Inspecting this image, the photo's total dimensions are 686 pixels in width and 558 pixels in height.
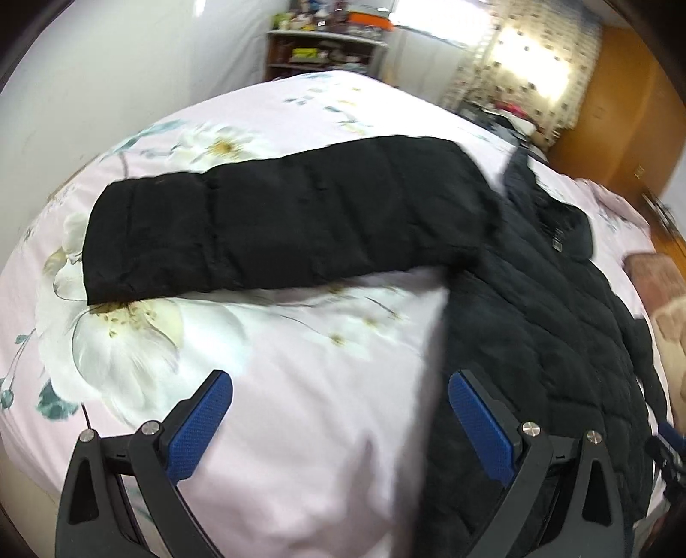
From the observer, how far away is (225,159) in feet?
0.852

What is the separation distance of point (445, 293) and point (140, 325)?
0.852 ft

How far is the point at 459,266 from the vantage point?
0.227 metres

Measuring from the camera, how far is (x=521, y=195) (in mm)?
354

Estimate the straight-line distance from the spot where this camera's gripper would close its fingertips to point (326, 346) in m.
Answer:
0.054

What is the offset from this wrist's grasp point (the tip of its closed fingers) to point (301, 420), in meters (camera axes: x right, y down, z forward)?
(-0.023, 0.043, 0.020)

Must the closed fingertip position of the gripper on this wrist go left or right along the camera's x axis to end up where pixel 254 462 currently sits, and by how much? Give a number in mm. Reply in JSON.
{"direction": "left", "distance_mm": 48}

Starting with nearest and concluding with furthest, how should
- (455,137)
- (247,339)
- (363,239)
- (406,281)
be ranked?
(247,339) < (363,239) < (406,281) < (455,137)

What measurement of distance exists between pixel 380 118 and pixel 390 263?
474 mm

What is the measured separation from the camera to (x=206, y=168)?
0.243 m

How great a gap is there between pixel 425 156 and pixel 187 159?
262mm

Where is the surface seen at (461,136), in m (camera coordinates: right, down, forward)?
(0.372, -0.478, 0.628)

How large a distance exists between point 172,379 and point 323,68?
72.81 inches

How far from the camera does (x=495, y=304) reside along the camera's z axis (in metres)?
0.206

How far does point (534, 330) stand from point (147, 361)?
31.8 cm

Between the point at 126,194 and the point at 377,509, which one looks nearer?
the point at 377,509

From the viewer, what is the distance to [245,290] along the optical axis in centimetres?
19.5

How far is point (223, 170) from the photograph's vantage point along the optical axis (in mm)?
187

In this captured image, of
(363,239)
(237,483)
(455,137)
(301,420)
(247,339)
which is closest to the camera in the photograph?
(237,483)

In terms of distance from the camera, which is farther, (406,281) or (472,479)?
(406,281)

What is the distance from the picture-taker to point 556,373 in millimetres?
169

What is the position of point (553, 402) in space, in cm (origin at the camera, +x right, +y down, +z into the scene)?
(17.4, 8.7, 14.7)

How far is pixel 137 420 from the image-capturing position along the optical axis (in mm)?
113

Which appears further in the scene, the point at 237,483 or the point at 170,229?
the point at 170,229

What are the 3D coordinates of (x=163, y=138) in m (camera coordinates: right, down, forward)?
(-0.230, -0.205, 0.244)

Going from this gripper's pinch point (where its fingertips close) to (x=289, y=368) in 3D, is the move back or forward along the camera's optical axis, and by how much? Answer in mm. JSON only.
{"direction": "forward", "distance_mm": 38}

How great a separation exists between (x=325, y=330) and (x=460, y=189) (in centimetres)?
17.7
